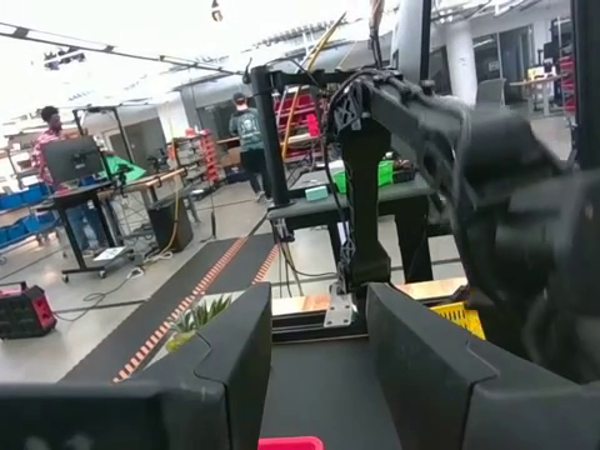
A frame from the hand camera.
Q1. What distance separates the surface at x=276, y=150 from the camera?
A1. That's 113.1 cm.

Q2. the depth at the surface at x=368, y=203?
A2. Approximately 60.9 cm.

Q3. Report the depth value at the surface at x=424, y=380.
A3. 7.3 cm.

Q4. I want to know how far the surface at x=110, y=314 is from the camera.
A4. 307.1 cm.

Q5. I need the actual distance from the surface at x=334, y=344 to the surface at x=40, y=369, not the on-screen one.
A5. roughly 257.5 cm

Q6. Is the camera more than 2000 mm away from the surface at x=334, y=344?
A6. No

